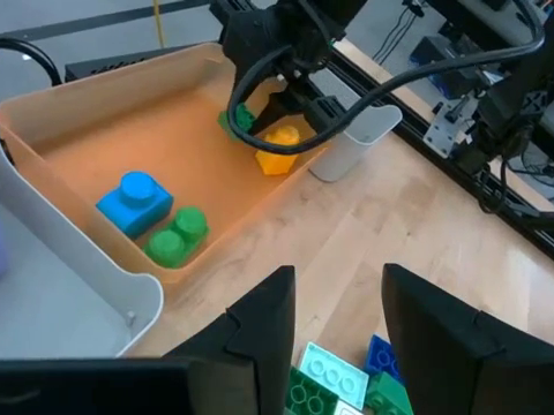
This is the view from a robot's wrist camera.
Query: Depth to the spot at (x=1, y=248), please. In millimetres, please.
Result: 244 millimetres
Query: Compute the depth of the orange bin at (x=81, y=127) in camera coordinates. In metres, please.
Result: 0.361 metres
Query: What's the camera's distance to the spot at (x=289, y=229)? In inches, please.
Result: 16.0 inches
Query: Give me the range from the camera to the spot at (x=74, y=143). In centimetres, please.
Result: 36.0 centimetres
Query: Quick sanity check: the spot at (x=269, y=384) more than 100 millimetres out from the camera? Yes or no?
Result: No
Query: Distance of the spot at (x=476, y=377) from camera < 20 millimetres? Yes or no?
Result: No
